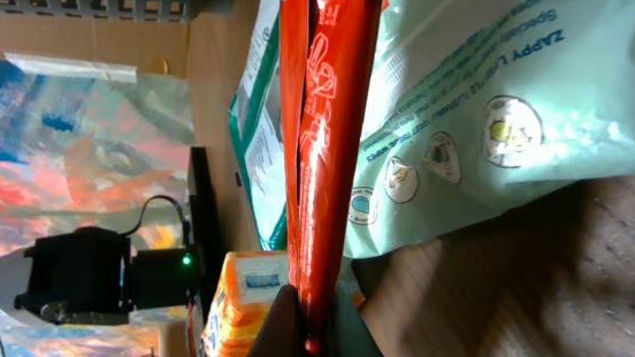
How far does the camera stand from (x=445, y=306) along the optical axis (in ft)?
0.341

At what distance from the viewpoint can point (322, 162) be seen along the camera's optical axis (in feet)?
0.221

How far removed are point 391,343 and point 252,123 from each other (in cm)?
15.4

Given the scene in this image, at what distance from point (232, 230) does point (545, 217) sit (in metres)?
0.313

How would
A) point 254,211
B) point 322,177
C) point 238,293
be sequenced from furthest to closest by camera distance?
point 254,211 > point 238,293 > point 322,177

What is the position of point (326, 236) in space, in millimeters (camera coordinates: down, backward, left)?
(11, -72, -2)

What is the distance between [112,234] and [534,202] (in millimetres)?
397

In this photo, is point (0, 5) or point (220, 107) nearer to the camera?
point (0, 5)

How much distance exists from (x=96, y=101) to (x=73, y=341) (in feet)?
3.740

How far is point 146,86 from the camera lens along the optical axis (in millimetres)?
836

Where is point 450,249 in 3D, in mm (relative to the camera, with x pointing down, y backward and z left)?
(19, -103, -36)

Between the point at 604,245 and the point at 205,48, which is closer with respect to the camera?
the point at 604,245

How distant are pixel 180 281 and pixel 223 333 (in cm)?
27.8

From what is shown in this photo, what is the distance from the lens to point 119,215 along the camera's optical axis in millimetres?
1070

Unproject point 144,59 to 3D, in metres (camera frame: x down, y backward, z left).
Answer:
(-0.257, -0.791, 0.374)

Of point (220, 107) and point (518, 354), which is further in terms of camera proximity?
point (220, 107)

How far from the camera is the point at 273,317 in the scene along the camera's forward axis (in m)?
0.078

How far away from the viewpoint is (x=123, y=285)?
0.368 m

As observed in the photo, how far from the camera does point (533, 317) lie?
81 mm

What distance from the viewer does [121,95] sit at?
32.68 inches

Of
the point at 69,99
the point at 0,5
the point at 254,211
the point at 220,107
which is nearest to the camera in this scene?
the point at 254,211

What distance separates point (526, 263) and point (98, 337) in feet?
5.912

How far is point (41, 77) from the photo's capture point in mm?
753
